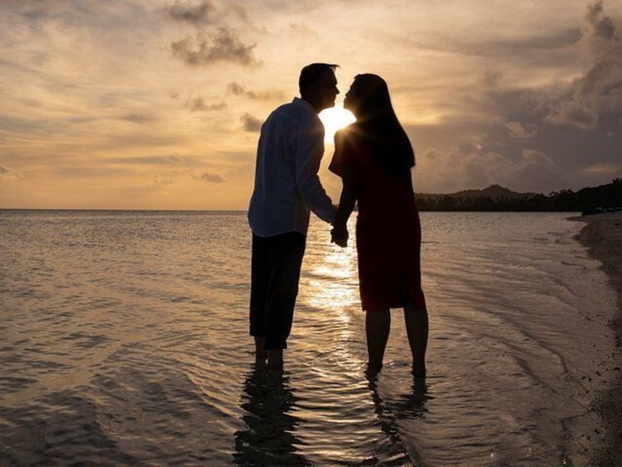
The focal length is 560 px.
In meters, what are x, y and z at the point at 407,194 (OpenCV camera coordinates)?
(0.76, -0.30, 4.37)

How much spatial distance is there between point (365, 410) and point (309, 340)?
2.29 metres

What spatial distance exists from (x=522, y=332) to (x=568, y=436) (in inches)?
130

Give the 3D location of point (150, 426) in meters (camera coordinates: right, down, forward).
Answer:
(-0.98, 1.18, 3.40)

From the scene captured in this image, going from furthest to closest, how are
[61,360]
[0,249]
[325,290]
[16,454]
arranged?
[0,249], [325,290], [61,360], [16,454]

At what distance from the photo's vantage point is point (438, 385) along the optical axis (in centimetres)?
430

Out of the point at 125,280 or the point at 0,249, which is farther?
the point at 0,249

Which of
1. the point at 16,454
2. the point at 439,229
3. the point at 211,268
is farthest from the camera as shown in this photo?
the point at 439,229

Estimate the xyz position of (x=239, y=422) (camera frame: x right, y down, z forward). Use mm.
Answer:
(-445, 1186, 3478)

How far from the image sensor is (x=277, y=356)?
452 centimetres

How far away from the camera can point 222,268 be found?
1505cm

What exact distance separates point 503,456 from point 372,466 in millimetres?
701

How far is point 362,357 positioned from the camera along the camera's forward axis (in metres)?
5.19

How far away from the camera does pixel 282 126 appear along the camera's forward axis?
4.29m

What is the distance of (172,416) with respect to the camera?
3.59 meters

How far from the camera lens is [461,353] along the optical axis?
17.6ft

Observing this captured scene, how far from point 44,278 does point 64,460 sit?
418 inches

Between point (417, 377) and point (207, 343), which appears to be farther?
point (207, 343)

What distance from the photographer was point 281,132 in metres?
4.28

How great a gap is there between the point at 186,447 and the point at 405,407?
1.49 metres

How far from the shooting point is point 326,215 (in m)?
4.31

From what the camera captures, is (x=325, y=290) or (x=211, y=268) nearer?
(x=325, y=290)

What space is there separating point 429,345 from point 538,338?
1259 mm
